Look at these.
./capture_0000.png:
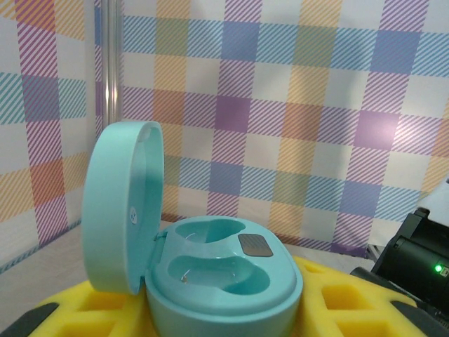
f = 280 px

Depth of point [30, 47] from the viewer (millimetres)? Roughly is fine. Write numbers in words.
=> five hundred thirteen millimetres
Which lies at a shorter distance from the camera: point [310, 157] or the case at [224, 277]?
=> the case at [224, 277]
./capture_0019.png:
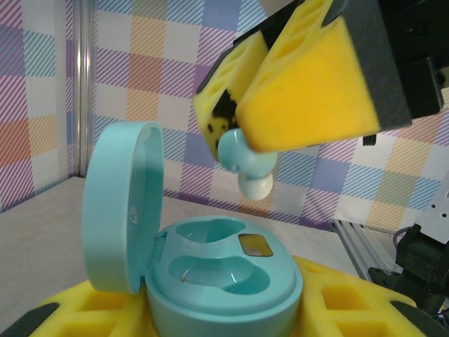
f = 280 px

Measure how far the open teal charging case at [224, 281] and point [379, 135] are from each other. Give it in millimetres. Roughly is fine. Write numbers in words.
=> seven hundred forty-five millimetres
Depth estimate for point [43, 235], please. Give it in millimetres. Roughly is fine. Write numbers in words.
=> four hundred eighty-nine millimetres
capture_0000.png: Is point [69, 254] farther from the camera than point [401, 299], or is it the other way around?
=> point [69, 254]
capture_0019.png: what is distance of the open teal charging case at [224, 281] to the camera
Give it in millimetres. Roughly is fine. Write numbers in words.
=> sixty-seven millimetres
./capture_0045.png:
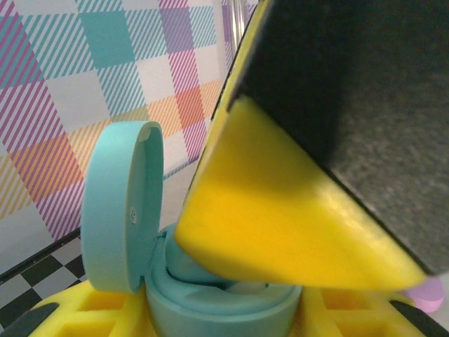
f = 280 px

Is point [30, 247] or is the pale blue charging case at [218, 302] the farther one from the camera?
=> point [30, 247]
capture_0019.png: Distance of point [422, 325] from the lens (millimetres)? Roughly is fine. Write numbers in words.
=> fifty-two millimetres
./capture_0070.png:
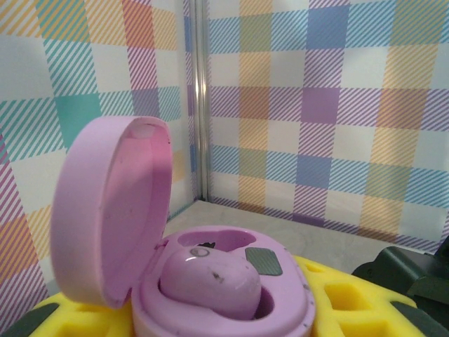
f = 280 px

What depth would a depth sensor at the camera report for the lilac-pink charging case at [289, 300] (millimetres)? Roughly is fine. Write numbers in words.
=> fifty-seven millimetres
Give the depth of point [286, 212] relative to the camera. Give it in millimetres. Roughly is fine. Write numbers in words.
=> eight hundred nineteen millimetres
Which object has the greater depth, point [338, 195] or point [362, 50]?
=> point [338, 195]
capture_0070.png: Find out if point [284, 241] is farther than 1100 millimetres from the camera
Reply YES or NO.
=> NO
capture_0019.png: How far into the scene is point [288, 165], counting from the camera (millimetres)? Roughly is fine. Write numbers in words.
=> seven hundred forty millimetres
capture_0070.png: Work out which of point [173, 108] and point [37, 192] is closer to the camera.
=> point [37, 192]
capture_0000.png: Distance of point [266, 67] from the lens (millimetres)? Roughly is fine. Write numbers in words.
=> six hundred seventy-five millimetres
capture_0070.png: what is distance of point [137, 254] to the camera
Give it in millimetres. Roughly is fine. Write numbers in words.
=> eighty millimetres
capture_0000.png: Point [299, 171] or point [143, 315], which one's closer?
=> point [143, 315]
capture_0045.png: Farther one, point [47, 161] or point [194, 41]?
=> point [194, 41]
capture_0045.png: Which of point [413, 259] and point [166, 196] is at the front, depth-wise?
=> point [413, 259]
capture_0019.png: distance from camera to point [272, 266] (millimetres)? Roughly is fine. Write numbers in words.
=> sixty-six millimetres
